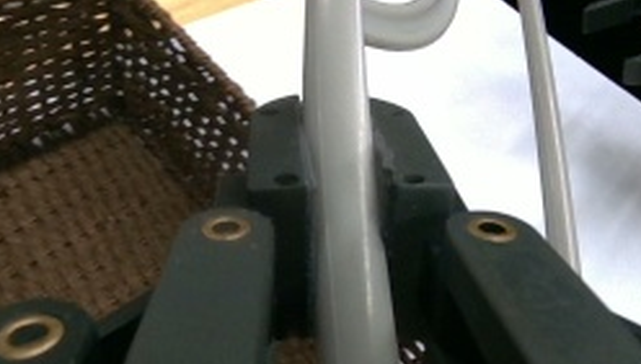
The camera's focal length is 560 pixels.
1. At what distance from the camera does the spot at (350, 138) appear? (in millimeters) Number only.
98
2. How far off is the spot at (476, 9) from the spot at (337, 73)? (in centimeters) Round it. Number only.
67
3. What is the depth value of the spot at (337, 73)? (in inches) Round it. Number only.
4
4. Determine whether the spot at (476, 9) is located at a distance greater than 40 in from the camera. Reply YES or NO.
NO
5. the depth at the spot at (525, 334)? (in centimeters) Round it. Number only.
6
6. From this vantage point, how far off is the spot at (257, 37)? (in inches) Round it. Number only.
21
